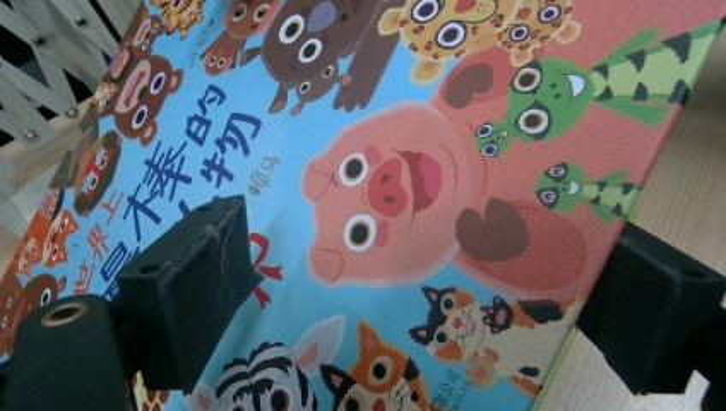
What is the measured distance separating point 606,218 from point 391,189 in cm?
4.4

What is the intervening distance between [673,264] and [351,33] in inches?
3.72

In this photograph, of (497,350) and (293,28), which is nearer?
(497,350)

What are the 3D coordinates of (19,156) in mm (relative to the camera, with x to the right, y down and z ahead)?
(-350, -50, 376)

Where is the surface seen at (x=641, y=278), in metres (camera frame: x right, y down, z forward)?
(0.049, 0.013, 0.064)

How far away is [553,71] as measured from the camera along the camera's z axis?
0.250ft

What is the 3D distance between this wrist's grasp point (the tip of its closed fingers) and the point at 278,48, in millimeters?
77

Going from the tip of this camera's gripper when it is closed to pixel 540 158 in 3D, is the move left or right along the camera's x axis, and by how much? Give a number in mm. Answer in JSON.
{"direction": "right", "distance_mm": 26}

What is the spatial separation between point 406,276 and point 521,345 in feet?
0.084

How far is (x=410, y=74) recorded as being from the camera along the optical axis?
94mm

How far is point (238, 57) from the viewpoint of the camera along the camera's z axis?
0.478 ft

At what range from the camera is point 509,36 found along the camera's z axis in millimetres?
83

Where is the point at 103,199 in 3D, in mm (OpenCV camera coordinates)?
(-122, -3, 173)

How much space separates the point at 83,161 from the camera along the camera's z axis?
0.195m

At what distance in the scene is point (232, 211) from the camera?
0.088m

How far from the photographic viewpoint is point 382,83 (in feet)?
0.321

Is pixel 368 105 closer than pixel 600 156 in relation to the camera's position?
No

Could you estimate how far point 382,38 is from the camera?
102mm

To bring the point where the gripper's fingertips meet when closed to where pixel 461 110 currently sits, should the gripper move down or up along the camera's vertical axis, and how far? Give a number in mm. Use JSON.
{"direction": "up", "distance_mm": 29}

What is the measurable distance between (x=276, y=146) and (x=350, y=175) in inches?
1.28

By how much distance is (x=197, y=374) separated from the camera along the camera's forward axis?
0.074m

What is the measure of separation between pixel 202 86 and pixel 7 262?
0.236m

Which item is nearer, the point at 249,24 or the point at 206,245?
the point at 206,245

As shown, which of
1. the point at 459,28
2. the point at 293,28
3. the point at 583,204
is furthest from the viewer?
the point at 293,28

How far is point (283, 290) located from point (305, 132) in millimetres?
45

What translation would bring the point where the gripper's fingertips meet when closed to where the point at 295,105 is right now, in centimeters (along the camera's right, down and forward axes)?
(-3.1, -3.9, 0.2)

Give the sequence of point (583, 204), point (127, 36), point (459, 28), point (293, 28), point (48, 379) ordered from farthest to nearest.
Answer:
point (127, 36), point (293, 28), point (459, 28), point (583, 204), point (48, 379)
